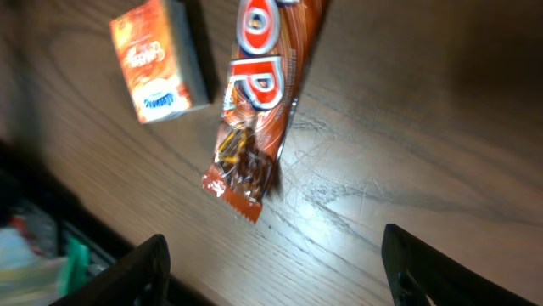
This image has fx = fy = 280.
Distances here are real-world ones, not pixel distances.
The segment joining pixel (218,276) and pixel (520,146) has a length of 232 mm.
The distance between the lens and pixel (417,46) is 142 mm.
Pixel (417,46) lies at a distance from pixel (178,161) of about 188 mm.
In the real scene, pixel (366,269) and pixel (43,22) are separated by 357 mm, point to point.
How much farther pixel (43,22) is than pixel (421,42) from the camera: 123 mm.
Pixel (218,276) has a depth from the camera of 245 mm.
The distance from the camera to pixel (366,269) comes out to 183 mm.
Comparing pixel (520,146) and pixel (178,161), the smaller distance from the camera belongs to pixel (520,146).
